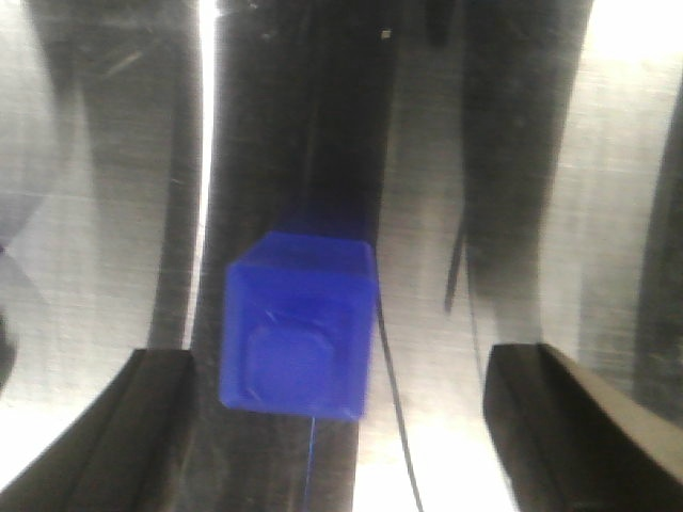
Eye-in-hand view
depth at the spot at (383, 246)	22 cm
sensor-to-spot at (268, 420) distance	23 cm
the spot at (577, 346) camera range	22 cm
the spot at (231, 193) z-depth	22 cm
range to the spot at (30, 165)	23 cm
the spot at (667, 361) camera distance	22 cm
